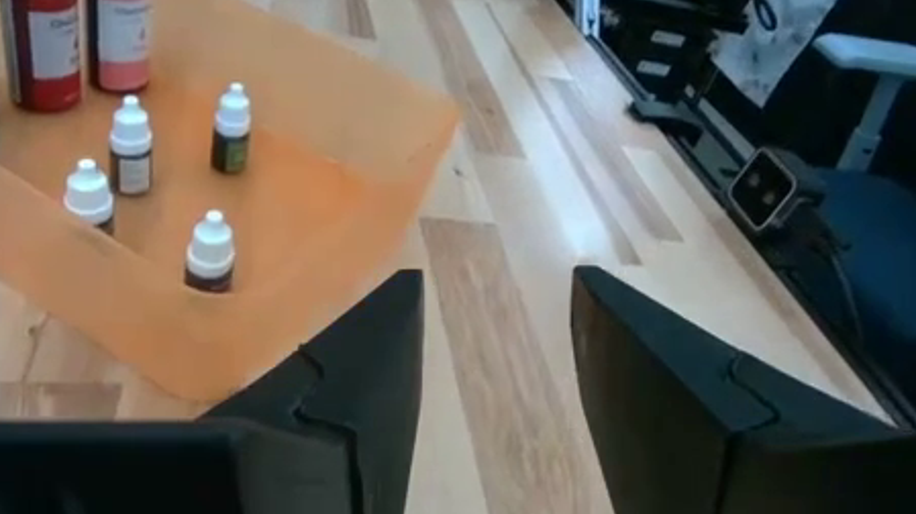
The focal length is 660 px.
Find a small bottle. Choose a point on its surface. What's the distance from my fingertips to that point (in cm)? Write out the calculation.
Where the fingertips would meet: pixel (504, 302), depth ≈ 11.0 cm
Small bottle: pixel (133, 135), depth ≈ 30.9 cm
Forward = object depth − fingertip depth = 30.9 − 11.0 = 19.9 cm
Right of the fingertips ≈ -15.6 cm
Down from the fingertips ≈ -4.3 cm
Distance = √(forward² + right² + down²) = √(19.9² + (-15.6)² + (-4.3)²) = 25.6 cm
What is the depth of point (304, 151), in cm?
39.6
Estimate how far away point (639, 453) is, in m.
0.08
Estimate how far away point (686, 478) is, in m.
0.07
